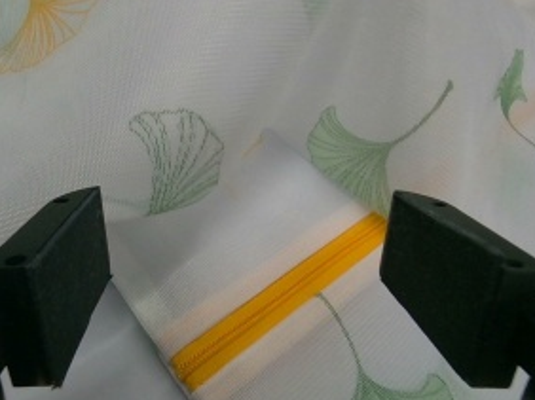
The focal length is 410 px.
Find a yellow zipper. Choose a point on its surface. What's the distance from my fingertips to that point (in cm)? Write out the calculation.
Where the fingertips would meet: at (236, 208), depth: about 10.8 cm
Yellow zipper: at (281, 298), depth: about 14.5 cm
Forward = object depth - fingertip depth = 14.5 - 10.8 = 3.7 cm
Right of the fingertips: about 1.8 cm
Down from the fingertips: about 3.0 cm
Straight-line distance = sqrt(forward^2 + right^2 + down^2) = sqrt(3.7^2 + 1.8^2 + 3.0^2) = 5.1 cm
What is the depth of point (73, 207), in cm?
8.7
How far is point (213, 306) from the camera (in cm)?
14.0
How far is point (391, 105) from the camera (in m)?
0.204
